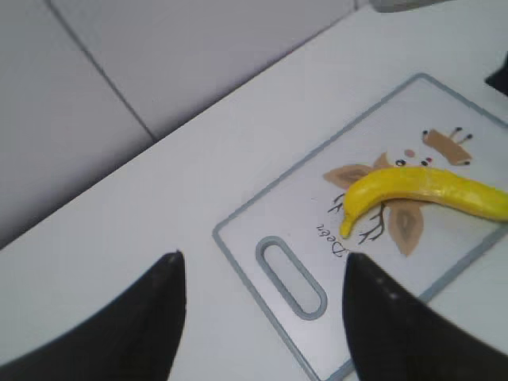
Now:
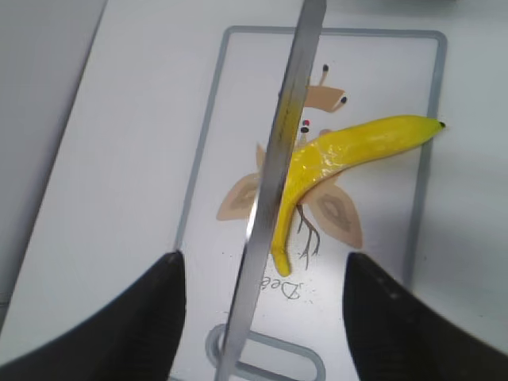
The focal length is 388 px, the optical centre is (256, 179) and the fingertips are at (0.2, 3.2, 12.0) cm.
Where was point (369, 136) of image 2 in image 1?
[468, 189]
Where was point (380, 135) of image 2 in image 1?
[476, 193]
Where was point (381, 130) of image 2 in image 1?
[479, 191]
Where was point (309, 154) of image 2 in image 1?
[417, 173]
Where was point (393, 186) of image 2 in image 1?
[460, 236]
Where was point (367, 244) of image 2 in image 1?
[412, 257]
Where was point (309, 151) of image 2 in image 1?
[418, 172]
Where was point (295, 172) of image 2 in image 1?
[398, 179]
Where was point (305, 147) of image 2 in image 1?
[417, 168]
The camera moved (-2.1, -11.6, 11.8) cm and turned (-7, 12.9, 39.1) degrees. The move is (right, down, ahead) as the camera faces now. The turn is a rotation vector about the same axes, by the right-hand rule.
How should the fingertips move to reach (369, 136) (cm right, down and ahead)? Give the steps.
Same point in image 1: (468, 189)
Lens distortion: small
With the camera's turn undone = (468, 189) rotated by (7, -12.9, -39.1) degrees = (322, 45)
Disparity in y = 45 - 136 = -91 px
Pixels from centre = 45 - 179 = -134 px
Depth = (focal length · move down - pixels from centre · move ahead) / disparity = (388 · (-11.6) - (-134) · 11.8) / (-91) = (-4500.8 - (-1581.2)) / (-91) = -2919.6 / (-91) = 32.1 cm
Right of the camera = (x - centre x) · depth / focal length = (369 - 256) · 32.1 / 388 = 9.3 cm
Down from the camera = (y - centre y) · depth / focal length = (136 - 179) · 32.1 / 388 = -3.6 cm
Offset = (right, down, depth) - fingertips = (9.3, -3.6, 32.1) - (0.2, 3.2, 12.0) = (9.1, -6.8, 20.1) cm
Would the fingertips close on that exact spot? no
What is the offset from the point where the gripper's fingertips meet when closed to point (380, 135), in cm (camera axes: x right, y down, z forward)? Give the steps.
Same point in image 1: (476, 193)
Lens distortion: small
With the camera's turn undone = (476, 193) rotated by (7, -12.9, -39.1) degrees = (330, 44)
Disparity in y = 44 - 135 = -91 px
Pixels from centre = 44 - 179 = -135 px
Depth = (focal length · move down - pixels from centre · move ahead) / disparity = (388 · (-11.6) - (-135) · 11.8) / (-91) = (-4500.8 - (-1593)) / (-91) = -2907.8 / (-91) = 32.0 cm
Right of the camera = (x - centre x) · depth / focal length = (380 - 256) · 32.0 / 388 = 10.2 cm
Down from the camera = (y - centre y) · depth / focal length = (135 - 179) · 32.0 / 388 = -3.6 cm
Offset = (right, down, depth) - fingertips = (10.2, -3.6, 32.0) - (0.2, 3.2, 12.0) = (10.0, -6.8, 20.0) cm
Would the fingertips close on that exact spot? no
